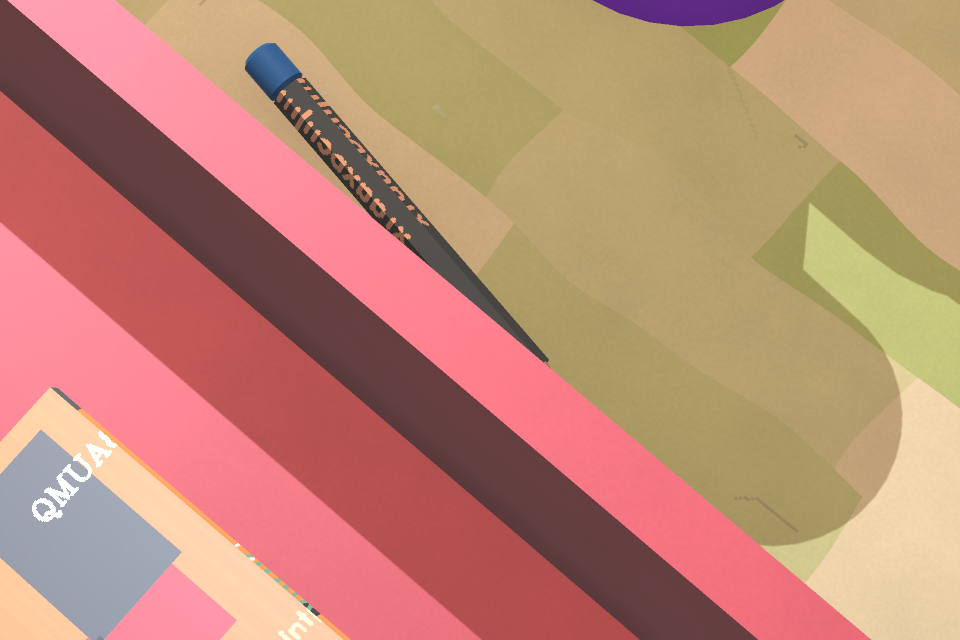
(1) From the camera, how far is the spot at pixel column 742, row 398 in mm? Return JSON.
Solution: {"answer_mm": 548}
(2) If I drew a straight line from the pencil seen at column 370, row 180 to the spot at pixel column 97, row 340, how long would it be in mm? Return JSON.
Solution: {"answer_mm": 63}
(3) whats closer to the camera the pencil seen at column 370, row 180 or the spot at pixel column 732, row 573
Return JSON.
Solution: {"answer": "spot at pixel column 732, row 573"}
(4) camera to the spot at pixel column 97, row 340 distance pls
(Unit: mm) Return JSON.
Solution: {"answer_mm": 548}
